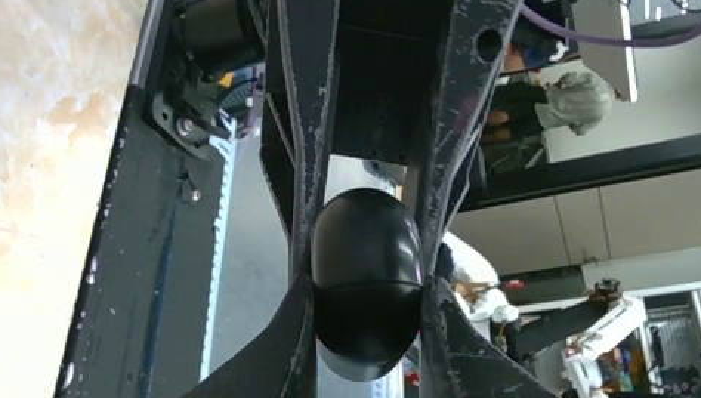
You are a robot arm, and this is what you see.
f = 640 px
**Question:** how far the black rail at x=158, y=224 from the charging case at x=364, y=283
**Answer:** Around 36.0cm.

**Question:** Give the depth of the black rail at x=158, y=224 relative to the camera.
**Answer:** Around 46.0cm.

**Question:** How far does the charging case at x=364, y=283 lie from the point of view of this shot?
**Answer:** Around 12.7cm.

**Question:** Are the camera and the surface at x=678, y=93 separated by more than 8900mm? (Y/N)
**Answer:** N

